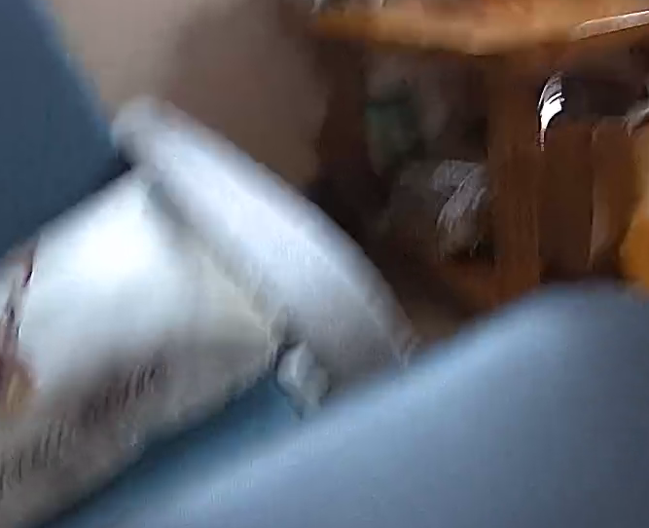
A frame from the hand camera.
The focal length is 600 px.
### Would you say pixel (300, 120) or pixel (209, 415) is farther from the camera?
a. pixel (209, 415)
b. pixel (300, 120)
b. pixel (300, 120)

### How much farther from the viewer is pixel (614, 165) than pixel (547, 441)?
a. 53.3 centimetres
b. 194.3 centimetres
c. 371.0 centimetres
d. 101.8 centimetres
a. 53.3 centimetres

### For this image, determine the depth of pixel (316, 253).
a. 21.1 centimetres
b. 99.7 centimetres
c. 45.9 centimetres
c. 45.9 centimetres

